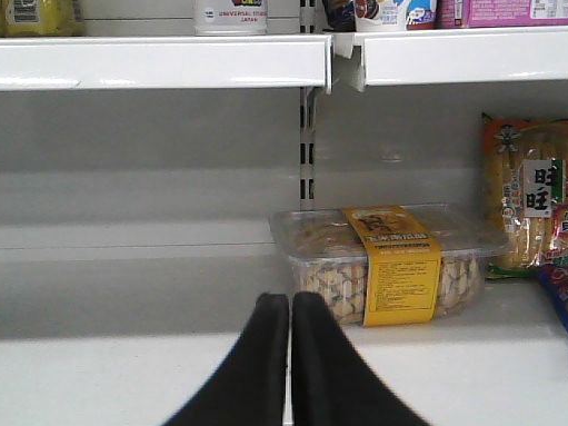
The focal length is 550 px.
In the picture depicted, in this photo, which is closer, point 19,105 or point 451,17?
point 451,17

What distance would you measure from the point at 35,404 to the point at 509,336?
44.7cm

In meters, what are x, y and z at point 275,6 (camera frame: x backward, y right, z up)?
(-0.678, -0.011, 0.256)

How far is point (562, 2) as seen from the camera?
0.40 meters

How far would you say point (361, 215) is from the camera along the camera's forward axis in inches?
25.99

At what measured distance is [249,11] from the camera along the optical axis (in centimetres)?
39.1

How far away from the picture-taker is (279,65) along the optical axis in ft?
1.21

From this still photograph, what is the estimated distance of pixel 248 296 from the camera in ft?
2.10

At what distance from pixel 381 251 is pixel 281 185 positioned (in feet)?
0.72

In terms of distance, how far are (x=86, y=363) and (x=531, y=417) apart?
1.299ft

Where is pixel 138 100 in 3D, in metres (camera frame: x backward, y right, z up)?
(-0.698, -0.184, 0.143)

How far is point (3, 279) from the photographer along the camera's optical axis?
0.70m

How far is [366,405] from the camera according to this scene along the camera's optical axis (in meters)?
0.08

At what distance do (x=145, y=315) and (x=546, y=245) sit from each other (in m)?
0.48

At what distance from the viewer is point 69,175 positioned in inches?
28.57

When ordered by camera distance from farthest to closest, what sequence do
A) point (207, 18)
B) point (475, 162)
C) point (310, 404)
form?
point (475, 162), point (207, 18), point (310, 404)

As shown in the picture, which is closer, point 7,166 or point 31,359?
point 31,359
